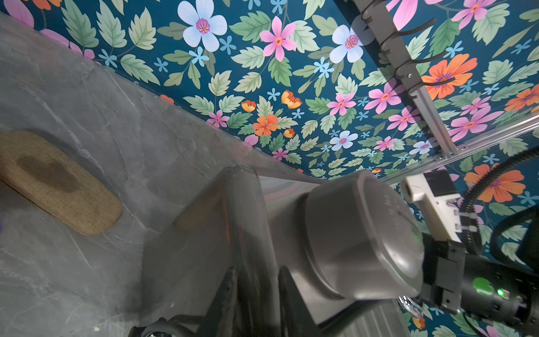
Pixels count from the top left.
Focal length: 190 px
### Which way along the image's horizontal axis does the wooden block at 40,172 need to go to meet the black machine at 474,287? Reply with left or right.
Right

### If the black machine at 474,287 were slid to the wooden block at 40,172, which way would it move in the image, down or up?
Up

